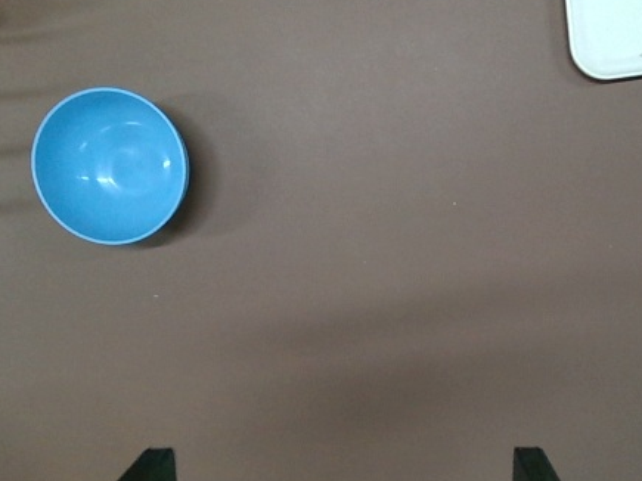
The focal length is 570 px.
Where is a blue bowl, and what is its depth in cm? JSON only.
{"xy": [107, 157], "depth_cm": 52.4}
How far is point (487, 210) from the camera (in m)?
0.542
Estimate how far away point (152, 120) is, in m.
0.506
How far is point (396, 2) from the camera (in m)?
0.521
